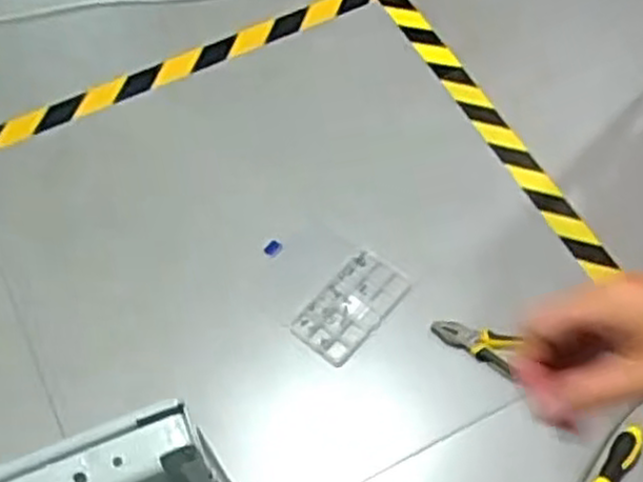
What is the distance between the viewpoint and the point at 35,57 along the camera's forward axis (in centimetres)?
148.2

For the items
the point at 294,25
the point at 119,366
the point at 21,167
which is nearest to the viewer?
the point at 119,366

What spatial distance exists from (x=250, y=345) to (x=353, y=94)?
0.464 m

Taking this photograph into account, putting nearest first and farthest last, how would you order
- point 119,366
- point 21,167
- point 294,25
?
1. point 119,366
2. point 21,167
3. point 294,25

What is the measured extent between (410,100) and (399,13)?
0.190 meters

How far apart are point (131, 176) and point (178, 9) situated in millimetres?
355

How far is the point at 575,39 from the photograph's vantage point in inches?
55.31

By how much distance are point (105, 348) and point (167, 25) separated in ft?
2.165

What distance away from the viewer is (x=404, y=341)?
4.002 ft

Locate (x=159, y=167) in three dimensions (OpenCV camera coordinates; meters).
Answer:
(-0.259, -0.116, 1.312)

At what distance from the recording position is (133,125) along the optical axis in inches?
51.92

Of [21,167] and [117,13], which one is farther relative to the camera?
[117,13]

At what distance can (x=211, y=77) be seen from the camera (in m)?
1.374

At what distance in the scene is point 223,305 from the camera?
1158 millimetres

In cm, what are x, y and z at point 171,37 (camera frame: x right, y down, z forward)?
(-27.5, -37.3, 152.4)

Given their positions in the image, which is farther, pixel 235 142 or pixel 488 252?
pixel 235 142

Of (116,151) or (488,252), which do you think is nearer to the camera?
(488,252)

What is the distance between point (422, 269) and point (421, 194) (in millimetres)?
139

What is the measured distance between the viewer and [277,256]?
1203 millimetres

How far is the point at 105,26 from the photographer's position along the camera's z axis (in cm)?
149.2

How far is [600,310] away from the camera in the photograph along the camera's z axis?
38.2cm

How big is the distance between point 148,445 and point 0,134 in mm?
1200

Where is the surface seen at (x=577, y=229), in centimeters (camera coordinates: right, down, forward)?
(38.6, -1.6, 119.7)
